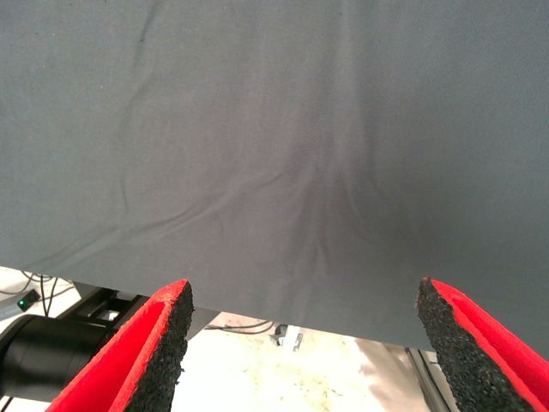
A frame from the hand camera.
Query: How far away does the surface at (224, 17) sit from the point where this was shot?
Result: 211 millimetres
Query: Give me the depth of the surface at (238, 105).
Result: 233 millimetres
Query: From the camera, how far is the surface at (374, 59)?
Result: 220 millimetres
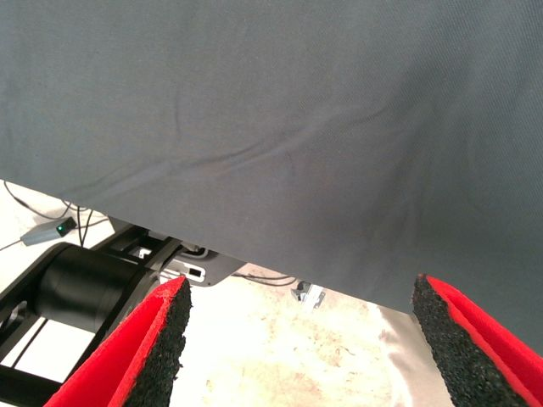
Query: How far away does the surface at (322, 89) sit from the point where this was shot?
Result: 186 millimetres
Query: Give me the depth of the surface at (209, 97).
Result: 197 millimetres
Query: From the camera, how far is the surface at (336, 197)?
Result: 217 millimetres
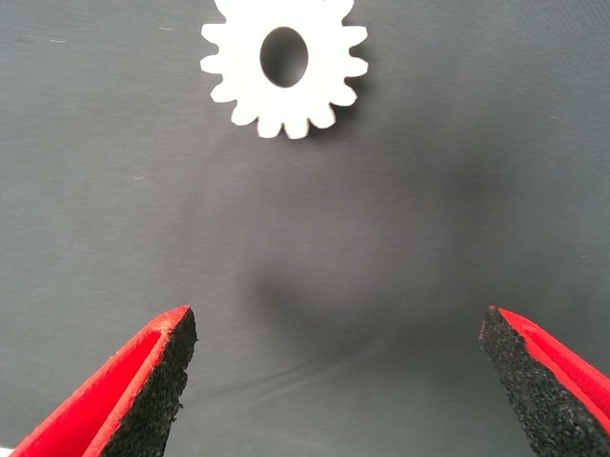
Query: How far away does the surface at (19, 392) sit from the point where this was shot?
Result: 174 millimetres
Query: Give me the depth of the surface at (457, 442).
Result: 163 millimetres
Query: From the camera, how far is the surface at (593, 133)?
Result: 117 millimetres
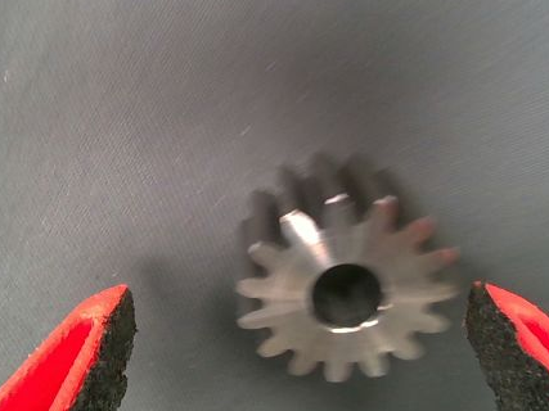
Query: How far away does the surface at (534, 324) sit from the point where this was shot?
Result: 83 millimetres
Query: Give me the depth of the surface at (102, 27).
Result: 97 millimetres
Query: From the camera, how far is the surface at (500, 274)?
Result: 126 millimetres
